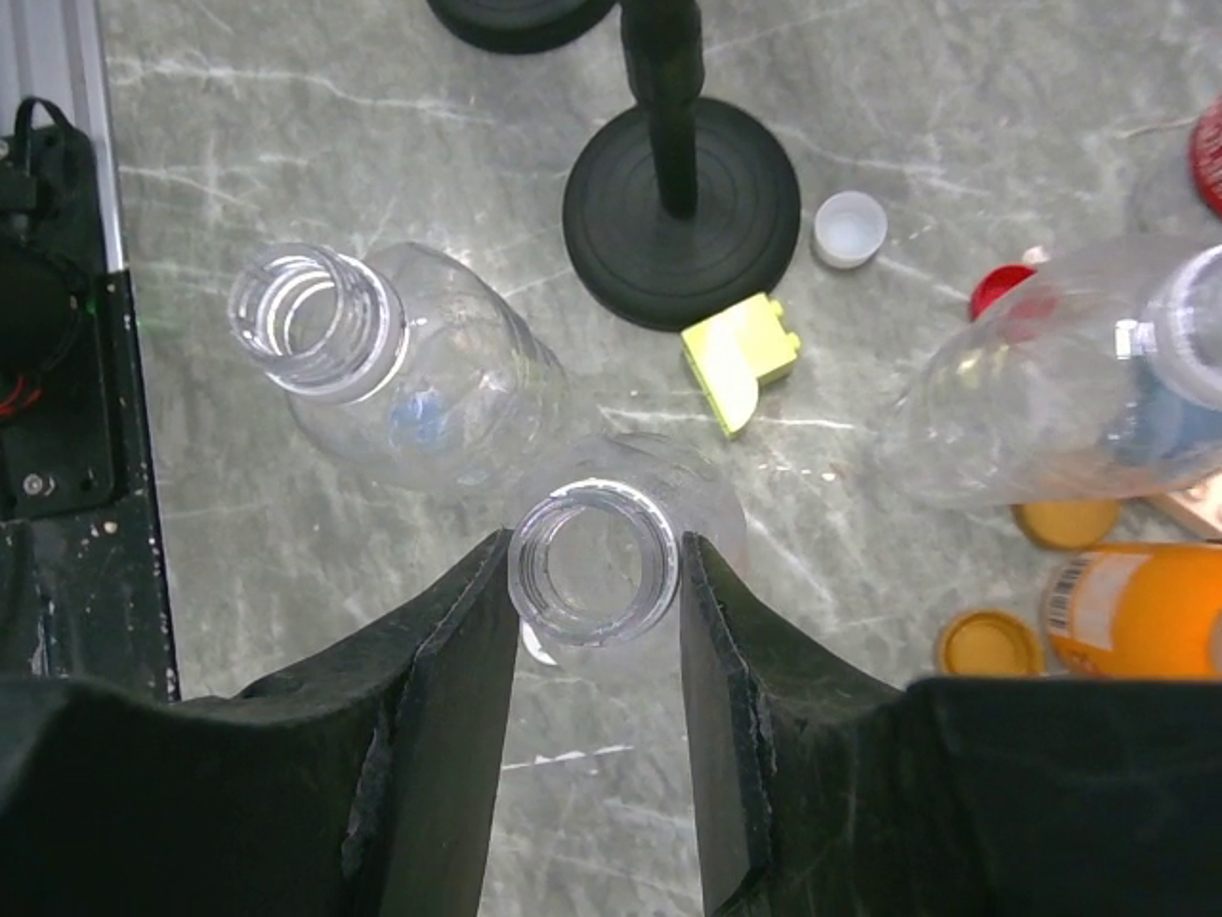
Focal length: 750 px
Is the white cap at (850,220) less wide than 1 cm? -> No.
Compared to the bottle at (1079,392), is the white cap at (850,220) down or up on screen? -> Up.
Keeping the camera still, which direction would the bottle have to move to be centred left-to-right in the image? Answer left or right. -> Left.
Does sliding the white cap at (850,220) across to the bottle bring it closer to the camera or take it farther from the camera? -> Closer.
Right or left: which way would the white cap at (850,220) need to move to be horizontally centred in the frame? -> Left.
